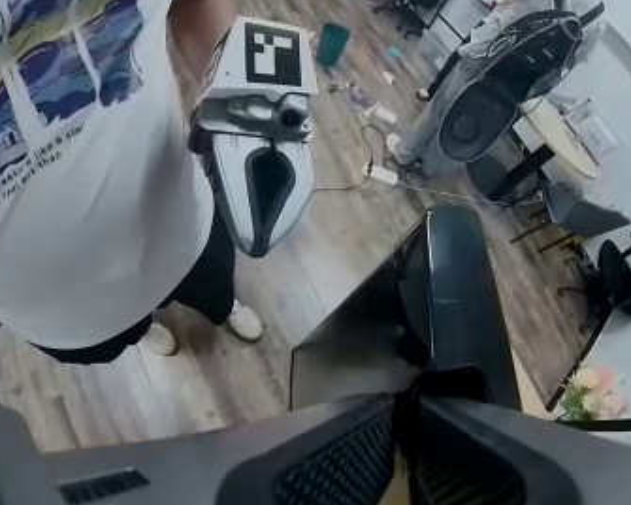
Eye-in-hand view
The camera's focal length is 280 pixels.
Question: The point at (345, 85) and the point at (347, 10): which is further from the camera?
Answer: point at (347, 10)

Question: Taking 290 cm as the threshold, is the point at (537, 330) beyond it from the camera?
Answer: no

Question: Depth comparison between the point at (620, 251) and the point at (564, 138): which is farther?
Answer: point at (620, 251)

